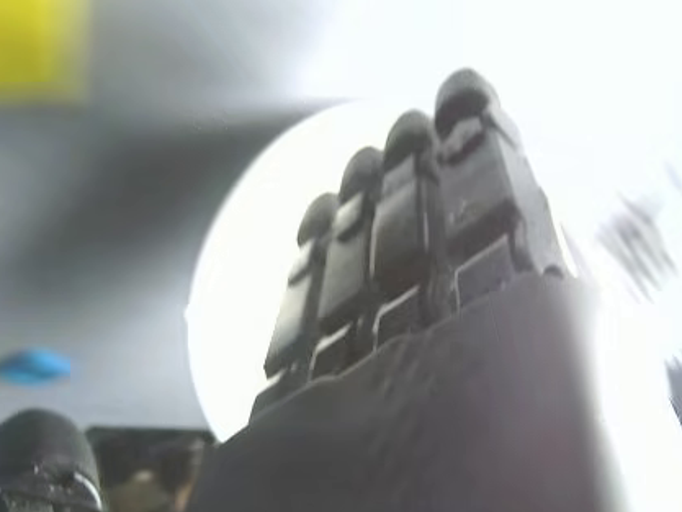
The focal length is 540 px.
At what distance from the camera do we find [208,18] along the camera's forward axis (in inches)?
6.17

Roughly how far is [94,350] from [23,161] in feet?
0.65

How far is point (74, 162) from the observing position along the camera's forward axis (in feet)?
0.60

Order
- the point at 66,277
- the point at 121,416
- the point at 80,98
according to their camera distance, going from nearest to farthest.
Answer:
the point at 80,98, the point at 66,277, the point at 121,416

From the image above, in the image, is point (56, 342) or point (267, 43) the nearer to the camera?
point (267, 43)

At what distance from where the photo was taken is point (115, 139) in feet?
0.60

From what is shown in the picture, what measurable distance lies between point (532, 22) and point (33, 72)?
0.602 feet

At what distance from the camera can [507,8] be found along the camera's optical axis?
0.691 ft

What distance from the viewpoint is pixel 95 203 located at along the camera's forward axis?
208 millimetres

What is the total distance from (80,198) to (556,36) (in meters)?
0.21

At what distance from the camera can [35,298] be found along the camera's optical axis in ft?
0.83

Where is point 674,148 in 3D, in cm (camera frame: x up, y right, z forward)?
(8.5, 26.5, 44.5)

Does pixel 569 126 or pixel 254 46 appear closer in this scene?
pixel 254 46

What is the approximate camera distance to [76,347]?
0.32 meters

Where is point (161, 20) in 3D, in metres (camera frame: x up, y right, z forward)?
(0.065, -0.050, 0.151)

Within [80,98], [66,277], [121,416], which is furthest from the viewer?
[121,416]

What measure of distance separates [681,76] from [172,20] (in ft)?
1.02

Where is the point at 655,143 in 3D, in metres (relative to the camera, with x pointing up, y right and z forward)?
(0.083, 0.231, 0.414)

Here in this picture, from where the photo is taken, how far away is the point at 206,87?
0.589ft

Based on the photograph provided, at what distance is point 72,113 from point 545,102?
0.749 feet

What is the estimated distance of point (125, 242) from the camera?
24.2 cm

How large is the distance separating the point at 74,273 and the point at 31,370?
107 mm
